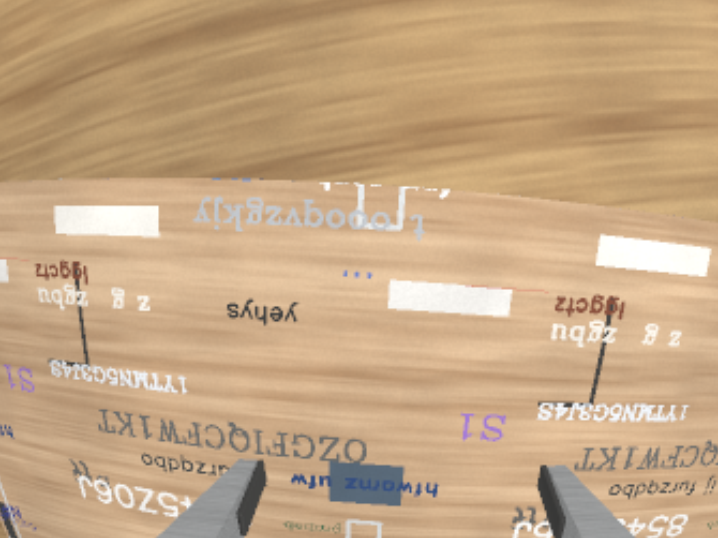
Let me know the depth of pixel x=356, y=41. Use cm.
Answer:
I'd say 12.5 cm.
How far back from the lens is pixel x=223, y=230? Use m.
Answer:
Roughly 0.139 m from the viewpoint.
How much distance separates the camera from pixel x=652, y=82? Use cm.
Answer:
Roughly 12.0 cm.
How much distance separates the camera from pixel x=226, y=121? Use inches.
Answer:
5.2 in.
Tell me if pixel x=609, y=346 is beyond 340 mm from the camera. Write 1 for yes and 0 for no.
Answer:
0
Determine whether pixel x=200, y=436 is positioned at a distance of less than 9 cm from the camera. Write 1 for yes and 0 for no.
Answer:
0
